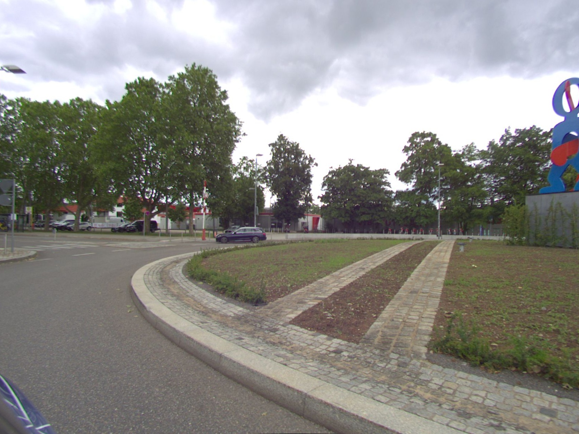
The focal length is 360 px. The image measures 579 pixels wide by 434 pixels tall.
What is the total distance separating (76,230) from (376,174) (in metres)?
45.8

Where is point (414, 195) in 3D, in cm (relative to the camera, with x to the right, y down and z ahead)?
(1892, -314, 5374)

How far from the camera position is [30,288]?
982 cm

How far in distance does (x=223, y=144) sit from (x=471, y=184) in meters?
36.1

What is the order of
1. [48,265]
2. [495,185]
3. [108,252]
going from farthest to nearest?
[495,185] → [108,252] → [48,265]

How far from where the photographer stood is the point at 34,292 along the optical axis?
9.08 meters

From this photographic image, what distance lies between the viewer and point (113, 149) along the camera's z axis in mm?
46092

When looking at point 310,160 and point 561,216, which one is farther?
point 310,160

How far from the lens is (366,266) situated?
10.6m

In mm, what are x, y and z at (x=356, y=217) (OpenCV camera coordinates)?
(10335, 25, 54923)

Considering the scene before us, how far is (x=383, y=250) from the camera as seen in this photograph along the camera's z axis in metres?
16.3

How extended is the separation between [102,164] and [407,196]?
4115 centimetres

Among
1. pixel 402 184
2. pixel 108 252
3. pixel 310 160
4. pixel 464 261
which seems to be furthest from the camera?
pixel 310 160

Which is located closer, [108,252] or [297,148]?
[108,252]

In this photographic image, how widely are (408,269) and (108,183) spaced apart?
44984 mm

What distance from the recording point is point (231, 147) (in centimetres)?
4579

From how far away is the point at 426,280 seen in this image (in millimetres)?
7854

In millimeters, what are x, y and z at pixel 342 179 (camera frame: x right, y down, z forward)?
(7881, -5312, 53132)

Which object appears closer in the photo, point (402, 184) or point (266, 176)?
point (402, 184)

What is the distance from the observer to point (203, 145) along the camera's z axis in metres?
42.0

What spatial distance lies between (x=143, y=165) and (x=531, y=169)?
50371mm

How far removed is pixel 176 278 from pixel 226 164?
114 feet

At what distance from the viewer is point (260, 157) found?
36.0 meters
